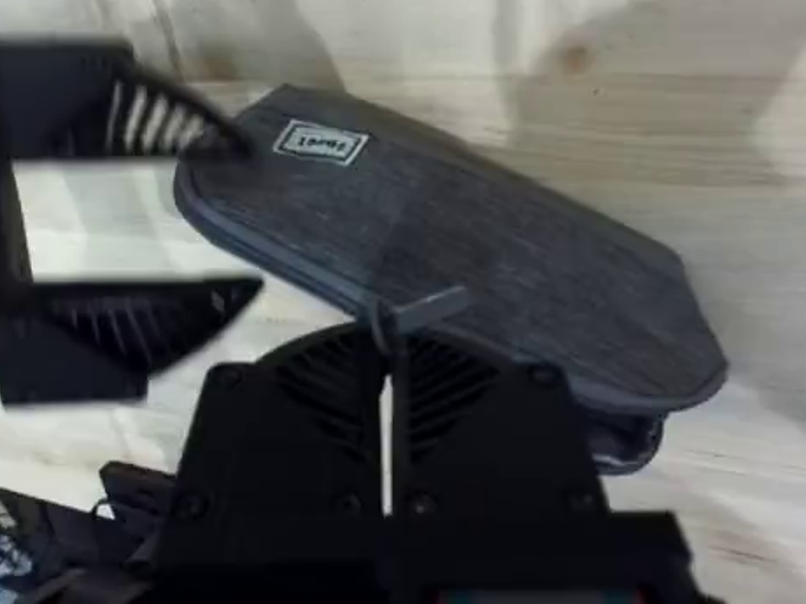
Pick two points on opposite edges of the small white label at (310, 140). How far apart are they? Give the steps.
Physical size ≈ 3.6 cm
Endpoints: (278, 134), (361, 151)
Size in the image = √((361 − 278)² + (151 − 134)²) = 85 px
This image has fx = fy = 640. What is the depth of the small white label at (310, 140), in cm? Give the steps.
Depth = focal length × physical size / size in the image = 640 × 3.6 / 85 = 27.1 cm
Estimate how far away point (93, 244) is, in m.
0.408
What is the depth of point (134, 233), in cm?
39.2
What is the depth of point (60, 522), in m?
2.363
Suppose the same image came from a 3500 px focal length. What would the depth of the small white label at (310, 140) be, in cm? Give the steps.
Depth = focal length × physical size / size in the image = 3500 × 3.6 / 85 = 148.2 cm
